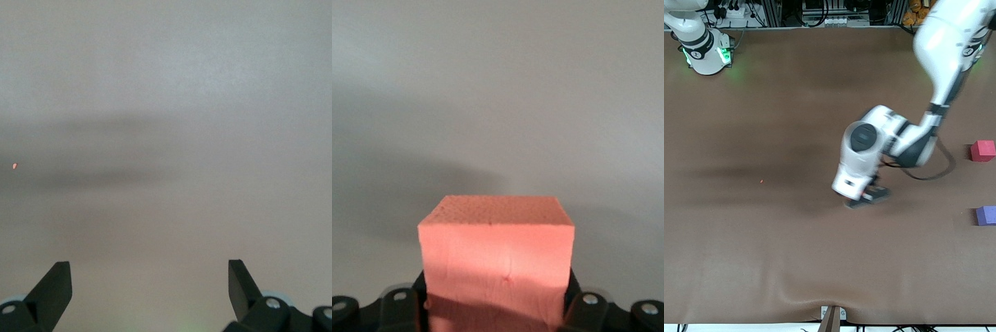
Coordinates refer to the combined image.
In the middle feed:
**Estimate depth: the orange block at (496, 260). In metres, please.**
0.119 meters, roughly.

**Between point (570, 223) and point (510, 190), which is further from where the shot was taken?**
Looks like point (510, 190).

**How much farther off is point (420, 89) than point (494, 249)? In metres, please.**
Depth difference is 0.124 meters.

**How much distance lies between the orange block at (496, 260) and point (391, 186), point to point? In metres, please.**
approx 0.156 meters

